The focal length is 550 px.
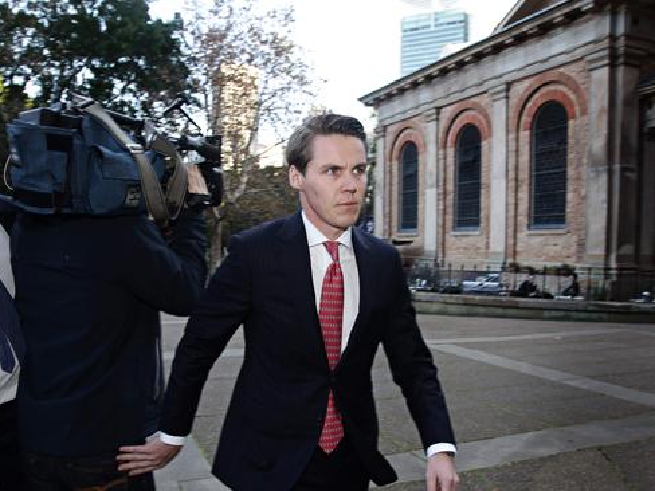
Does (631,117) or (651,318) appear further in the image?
(631,117)

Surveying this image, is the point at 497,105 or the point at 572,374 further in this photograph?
the point at 497,105

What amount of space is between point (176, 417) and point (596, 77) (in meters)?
18.6

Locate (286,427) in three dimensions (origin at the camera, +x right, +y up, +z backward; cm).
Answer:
(-15, -64, -193)

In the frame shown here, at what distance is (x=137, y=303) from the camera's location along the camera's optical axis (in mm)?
1894

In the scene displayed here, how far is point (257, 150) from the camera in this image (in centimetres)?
2626

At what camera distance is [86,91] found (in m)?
19.7

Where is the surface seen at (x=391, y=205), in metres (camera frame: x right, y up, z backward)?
(3.31, 2.06, -28.60)

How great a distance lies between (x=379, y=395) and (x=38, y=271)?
475 cm

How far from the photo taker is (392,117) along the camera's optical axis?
27.9 m

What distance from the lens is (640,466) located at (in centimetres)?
410

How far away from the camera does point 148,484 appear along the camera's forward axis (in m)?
1.91

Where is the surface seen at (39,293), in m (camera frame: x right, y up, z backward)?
(-0.96, -0.16, -1.80)

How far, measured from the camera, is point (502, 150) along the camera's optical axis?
68.9 ft

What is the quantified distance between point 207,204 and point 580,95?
736 inches

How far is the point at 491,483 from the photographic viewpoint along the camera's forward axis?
12.4ft

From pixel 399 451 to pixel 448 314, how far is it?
12.6m

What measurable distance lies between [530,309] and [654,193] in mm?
6302

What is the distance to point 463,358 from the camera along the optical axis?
8231mm

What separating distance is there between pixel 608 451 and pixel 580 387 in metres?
2.25

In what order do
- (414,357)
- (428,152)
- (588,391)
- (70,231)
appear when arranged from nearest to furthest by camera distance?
(70,231) → (414,357) → (588,391) → (428,152)

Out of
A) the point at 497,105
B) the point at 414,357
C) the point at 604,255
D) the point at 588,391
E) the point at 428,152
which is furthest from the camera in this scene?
the point at 428,152
